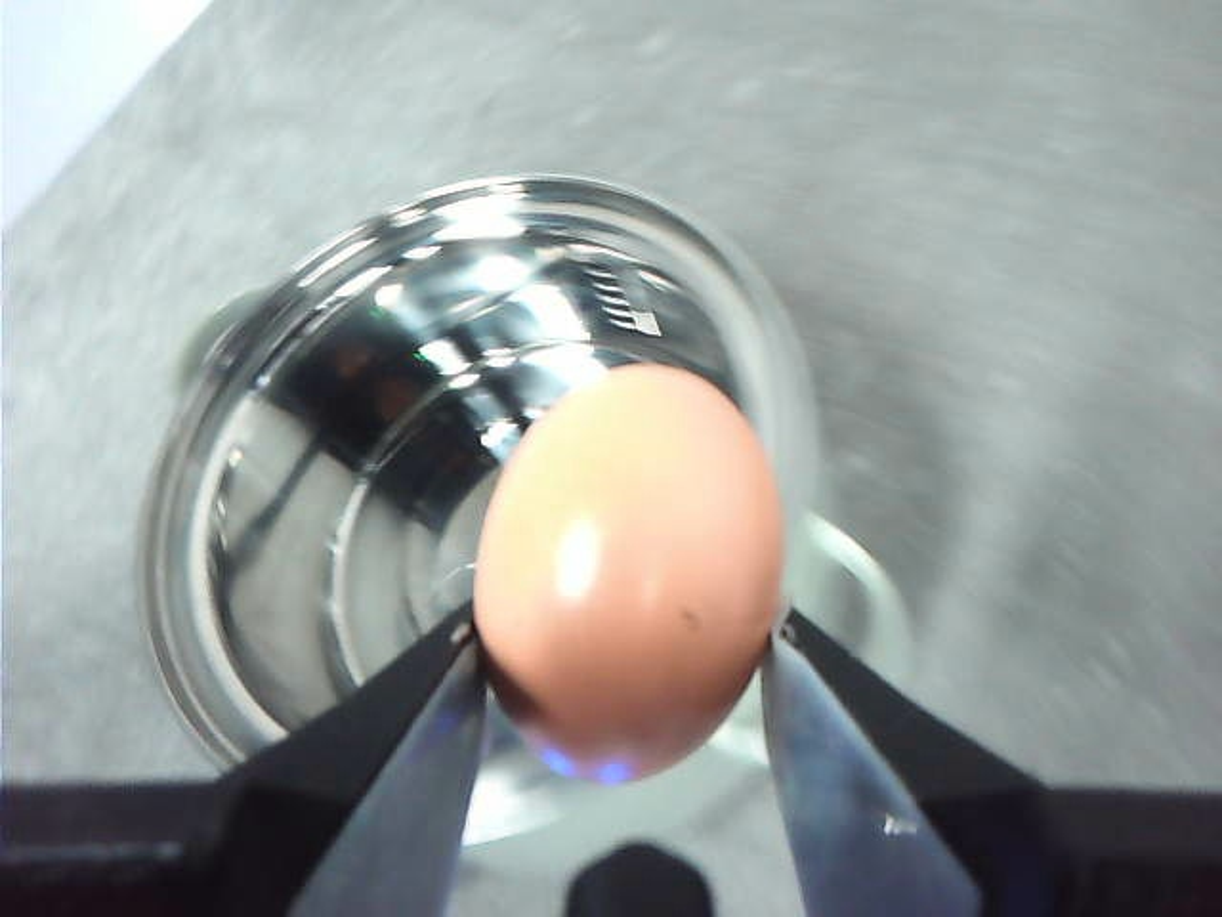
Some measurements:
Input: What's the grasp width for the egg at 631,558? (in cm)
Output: That'd be about 4.0 cm.
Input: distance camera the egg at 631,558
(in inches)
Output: Looks like 4.0 in.
